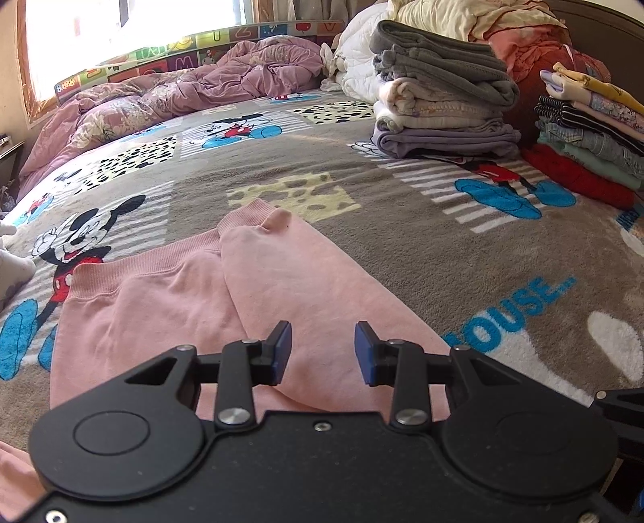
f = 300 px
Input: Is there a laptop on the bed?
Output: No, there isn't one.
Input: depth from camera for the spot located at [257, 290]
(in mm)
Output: ~210 millimetres
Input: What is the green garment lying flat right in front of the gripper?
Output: That garment is pink, not green.
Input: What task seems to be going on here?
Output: Clothes seem to be getting folded and stacked on a bed.
